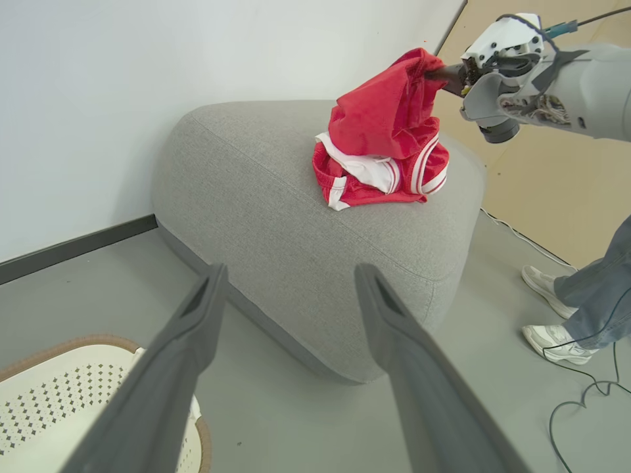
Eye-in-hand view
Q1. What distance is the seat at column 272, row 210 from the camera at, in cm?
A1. Somewhere near 47.2 cm.

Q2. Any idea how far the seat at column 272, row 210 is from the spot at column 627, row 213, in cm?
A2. They're about 160.8 cm apart.

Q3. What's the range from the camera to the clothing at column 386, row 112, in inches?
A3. Maybe 16.5 in.

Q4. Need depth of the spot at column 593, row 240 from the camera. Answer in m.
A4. I'd say 1.438 m.

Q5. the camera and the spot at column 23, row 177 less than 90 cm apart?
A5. Yes

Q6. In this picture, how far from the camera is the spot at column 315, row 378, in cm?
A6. Roughly 60.6 cm from the viewpoint.

